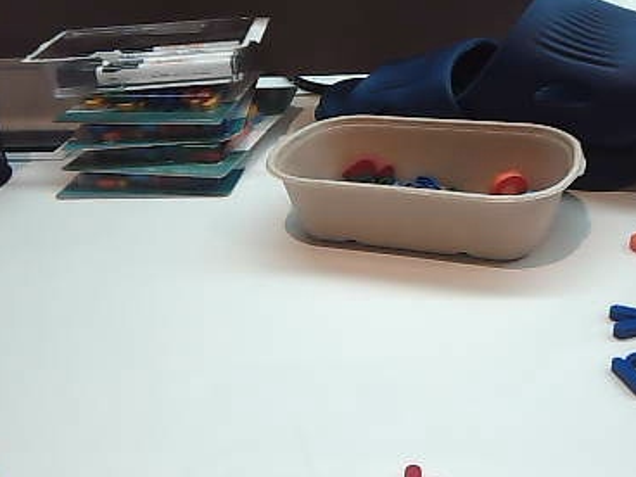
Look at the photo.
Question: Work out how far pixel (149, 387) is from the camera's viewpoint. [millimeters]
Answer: 379

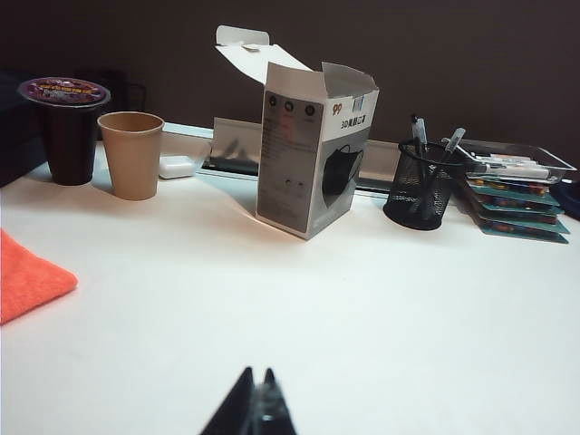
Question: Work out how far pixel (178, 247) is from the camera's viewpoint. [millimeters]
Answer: 446

